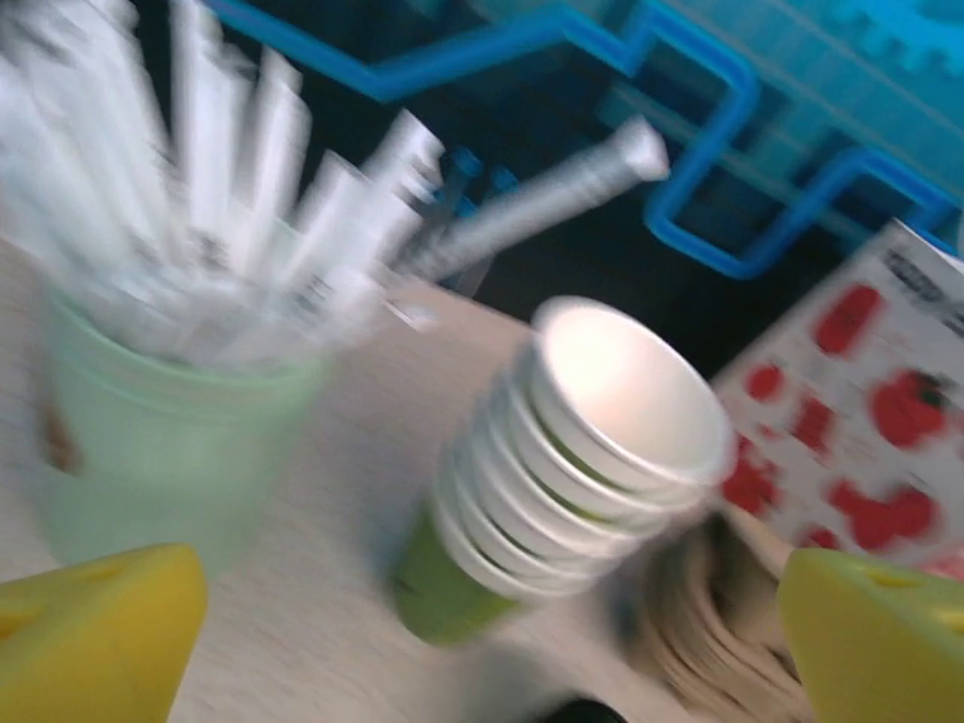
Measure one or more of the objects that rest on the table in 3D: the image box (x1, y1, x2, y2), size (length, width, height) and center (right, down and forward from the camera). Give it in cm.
light green cup: [392, 506, 524, 646], [6.1, 1.4, 8.5], [-2.6, 12.2, 29.4] cm

